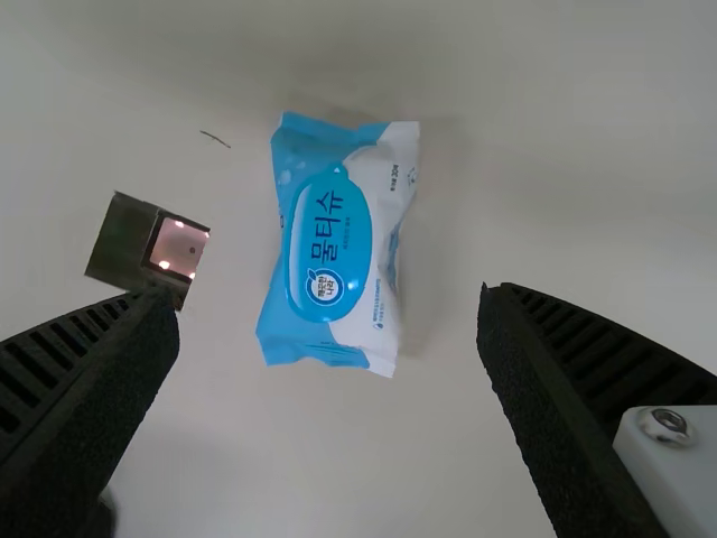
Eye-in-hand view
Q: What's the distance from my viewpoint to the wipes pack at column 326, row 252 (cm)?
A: Maybe 23.1 cm.
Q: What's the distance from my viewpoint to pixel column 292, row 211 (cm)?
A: Maybe 23.4 cm.
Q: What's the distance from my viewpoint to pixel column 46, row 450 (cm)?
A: Maybe 6.3 cm.
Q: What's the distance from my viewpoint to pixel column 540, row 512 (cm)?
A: Maybe 28.4 cm.
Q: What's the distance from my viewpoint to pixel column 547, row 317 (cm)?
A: Maybe 9.7 cm.
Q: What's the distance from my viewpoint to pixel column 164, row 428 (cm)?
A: Maybe 29.4 cm.
